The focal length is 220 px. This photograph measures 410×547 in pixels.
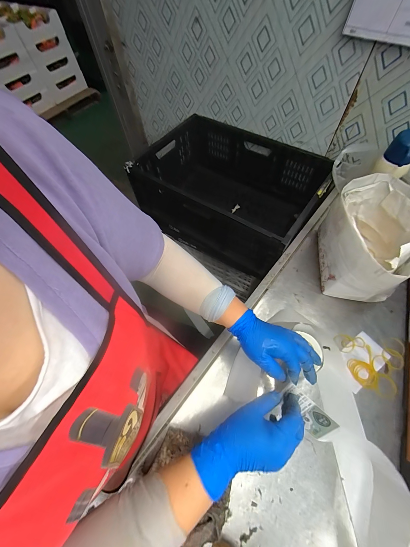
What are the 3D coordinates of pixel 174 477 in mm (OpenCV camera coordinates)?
(-35, 237, 260)

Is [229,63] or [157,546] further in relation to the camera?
[229,63]

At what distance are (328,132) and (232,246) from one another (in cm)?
47.5

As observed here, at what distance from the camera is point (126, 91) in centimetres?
98.2

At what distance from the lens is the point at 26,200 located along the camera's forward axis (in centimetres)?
16.9

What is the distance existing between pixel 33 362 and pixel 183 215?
0.657 m

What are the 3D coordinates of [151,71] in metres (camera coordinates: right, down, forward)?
(-0.210, -0.791, 0.876)

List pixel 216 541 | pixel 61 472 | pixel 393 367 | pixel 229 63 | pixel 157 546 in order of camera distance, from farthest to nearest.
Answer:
pixel 229 63 → pixel 393 367 → pixel 216 541 → pixel 157 546 → pixel 61 472

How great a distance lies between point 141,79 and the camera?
92.6 cm

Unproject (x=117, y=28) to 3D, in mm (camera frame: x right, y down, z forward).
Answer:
(-326, -915, 837)

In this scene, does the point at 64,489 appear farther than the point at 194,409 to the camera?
No

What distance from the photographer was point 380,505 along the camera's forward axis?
0.323 meters

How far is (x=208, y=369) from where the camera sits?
0.469 meters

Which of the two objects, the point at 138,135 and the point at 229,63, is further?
the point at 138,135

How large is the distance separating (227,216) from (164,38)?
688 mm

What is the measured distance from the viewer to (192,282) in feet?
1.242

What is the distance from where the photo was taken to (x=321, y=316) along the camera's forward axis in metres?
0.531

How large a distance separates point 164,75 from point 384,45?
70.6 cm

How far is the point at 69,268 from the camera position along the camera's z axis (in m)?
0.190

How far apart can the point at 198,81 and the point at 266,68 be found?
0.860 ft

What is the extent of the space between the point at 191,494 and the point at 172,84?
116.8 centimetres

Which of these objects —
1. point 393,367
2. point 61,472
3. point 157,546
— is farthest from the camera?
point 393,367

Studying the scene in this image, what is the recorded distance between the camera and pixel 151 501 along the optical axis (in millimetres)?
243
